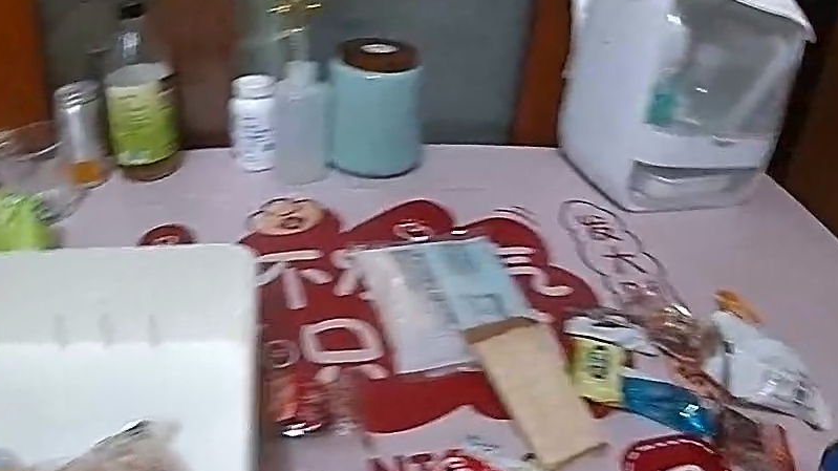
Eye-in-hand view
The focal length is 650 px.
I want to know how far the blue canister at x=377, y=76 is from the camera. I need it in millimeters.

622 mm from the camera.

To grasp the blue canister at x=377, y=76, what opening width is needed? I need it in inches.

It's about 3.6 in across.

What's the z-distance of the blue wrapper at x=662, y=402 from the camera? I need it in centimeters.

44.7 cm or so.

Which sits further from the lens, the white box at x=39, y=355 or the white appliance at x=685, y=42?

The white appliance is farther.

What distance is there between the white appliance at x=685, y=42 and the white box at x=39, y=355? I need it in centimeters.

My estimate is 69.1 cm.

